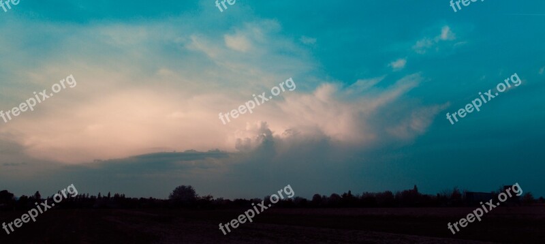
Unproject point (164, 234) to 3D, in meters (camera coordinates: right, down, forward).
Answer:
(-9.78, 10.15, 38.25)

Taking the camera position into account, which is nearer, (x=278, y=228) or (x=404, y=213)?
(x=278, y=228)

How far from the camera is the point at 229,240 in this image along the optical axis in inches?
1281

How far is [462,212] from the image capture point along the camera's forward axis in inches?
2485

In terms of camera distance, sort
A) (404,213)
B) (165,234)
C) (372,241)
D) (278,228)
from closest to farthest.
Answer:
1. (372,241)
2. (165,234)
3. (278,228)
4. (404,213)

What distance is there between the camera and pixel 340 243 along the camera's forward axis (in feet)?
99.7

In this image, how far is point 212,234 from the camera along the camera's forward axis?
3912 centimetres

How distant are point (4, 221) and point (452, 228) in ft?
178

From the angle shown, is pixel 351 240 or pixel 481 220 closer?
pixel 351 240

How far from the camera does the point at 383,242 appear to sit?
30906 millimetres

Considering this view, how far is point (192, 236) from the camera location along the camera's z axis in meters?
36.8

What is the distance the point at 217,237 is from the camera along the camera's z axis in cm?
3569

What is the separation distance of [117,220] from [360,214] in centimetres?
4080

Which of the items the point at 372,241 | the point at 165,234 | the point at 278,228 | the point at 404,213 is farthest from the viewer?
the point at 404,213

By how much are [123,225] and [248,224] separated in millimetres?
14730

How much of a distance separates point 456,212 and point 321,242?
42.3 meters

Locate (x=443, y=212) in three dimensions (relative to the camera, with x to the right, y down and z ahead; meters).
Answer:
(26.22, 13.97, 64.88)

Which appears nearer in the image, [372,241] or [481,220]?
[372,241]

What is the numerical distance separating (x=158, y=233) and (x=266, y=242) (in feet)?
41.6

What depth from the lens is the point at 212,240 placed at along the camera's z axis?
33.3 meters

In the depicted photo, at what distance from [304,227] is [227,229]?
27.3 feet

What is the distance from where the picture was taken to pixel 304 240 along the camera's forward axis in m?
33.0

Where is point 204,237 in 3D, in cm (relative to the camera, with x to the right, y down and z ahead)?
(-577, 973, 3556)
